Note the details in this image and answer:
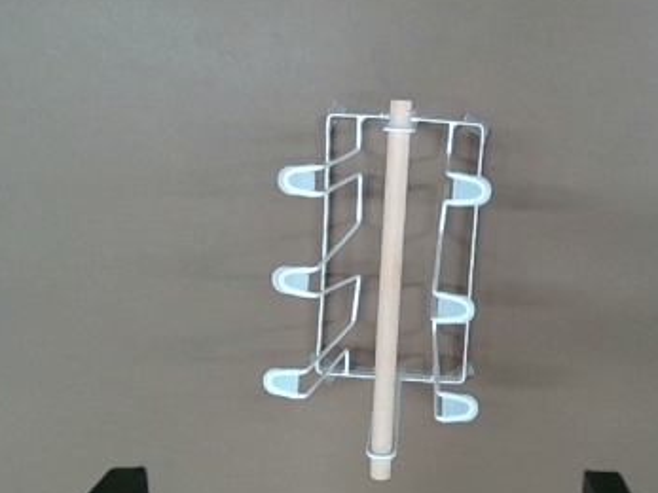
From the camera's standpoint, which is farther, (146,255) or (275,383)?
(146,255)

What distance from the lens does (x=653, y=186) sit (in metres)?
0.604

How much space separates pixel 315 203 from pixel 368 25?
0.158 meters

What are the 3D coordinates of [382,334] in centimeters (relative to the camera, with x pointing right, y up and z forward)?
(3.5, -5.7, 47.5)

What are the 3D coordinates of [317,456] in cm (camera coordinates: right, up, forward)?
(-0.9, -19.4, 69.0)

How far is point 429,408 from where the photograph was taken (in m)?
0.667

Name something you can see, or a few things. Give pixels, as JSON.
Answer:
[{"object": "cup holder", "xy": [382, 285]}]

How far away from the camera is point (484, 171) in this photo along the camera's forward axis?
62.1cm

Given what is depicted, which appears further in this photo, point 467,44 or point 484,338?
point 484,338

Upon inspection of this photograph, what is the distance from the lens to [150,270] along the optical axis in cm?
67.7

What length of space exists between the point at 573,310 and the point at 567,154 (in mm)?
138

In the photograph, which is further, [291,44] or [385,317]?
[291,44]

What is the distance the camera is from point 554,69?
0.597 metres

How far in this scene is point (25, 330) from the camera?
703 millimetres

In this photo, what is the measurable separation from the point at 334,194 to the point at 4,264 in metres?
0.306

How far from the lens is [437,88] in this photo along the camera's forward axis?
24.17 inches

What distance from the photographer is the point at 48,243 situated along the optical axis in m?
0.685

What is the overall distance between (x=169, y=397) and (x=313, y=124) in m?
0.285
